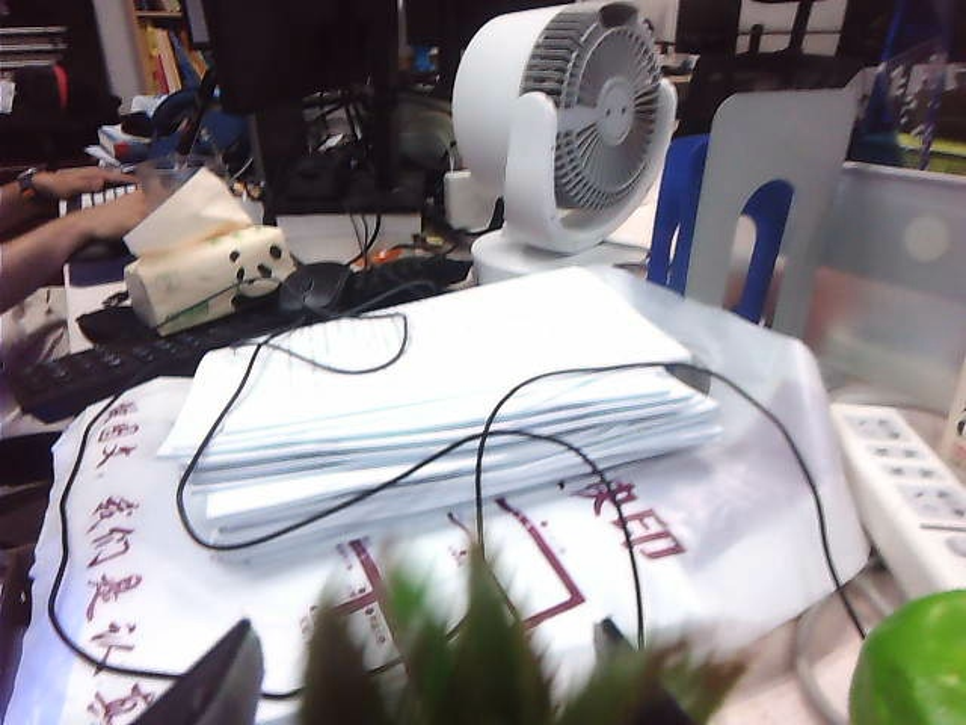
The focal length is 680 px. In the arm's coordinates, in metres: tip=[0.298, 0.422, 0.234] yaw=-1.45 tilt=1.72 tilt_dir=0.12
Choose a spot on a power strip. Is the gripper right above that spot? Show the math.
Power strip: pixel (910, 499)
Where the gripper would land: below the picture
Error right in the picture ≈ 0.242 m
Error up in the picture ≈ 0.261 m
Picture right, in the arm's axes = (cos(yaw), sin(yaw)) = (cos(-1.45), sin(-1.45)) = (0.121, -0.993)
Picture up, in the arm's axes = (-sin(yaw), cos(yaw)) = (0.993, 0.121)
Move = error right · picture right + error up · picture up = 0.242 · (0.121, -0.993) + 0.261 · (0.993, 0.121) = (0.288, -0.209) m
Target = tip + move = (0.298, 0.422) + (0.288, -0.209) = (0.586, 0.213) m
Length of the move = √(0.288² + (-0.209)²) = 0.356 m
Lined up (within 0.02 m)? 0.356 ≥ 0.02, so no
